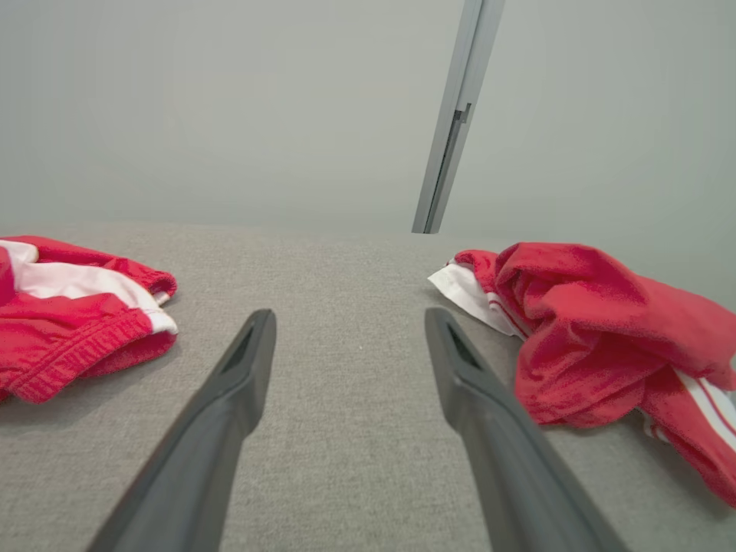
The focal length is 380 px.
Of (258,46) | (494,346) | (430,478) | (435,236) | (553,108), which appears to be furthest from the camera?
(553,108)

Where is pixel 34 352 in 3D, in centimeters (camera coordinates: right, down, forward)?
(-16.4, 3.7, 17.2)

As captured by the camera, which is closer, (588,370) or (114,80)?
(588,370)

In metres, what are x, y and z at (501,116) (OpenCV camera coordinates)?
(0.257, -0.308, 0.736)

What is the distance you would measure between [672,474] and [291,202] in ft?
2.210

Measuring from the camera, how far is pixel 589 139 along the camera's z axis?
78.1 cm

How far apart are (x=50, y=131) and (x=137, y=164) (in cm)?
13.9

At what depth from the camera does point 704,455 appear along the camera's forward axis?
19.9 cm

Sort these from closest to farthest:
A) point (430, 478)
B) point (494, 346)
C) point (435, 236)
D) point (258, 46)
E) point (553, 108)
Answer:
point (430, 478), point (494, 346), point (435, 236), point (258, 46), point (553, 108)

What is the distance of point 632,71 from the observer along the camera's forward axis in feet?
2.364

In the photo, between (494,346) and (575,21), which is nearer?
(494,346)

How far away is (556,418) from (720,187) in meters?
1.029

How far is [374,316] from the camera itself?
303mm

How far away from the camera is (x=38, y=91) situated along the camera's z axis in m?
0.568

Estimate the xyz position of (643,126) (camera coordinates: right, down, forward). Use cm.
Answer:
(57.4, -31.1, 78.1)

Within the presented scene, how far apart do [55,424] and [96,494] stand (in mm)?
52

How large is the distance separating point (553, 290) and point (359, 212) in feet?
1.884

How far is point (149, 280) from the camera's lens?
0.871 ft

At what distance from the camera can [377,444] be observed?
0.205m

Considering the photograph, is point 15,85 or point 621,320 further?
point 15,85

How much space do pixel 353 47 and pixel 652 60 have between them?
1.892ft

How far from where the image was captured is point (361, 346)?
26.9 cm

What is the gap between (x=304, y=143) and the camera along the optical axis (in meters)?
0.686
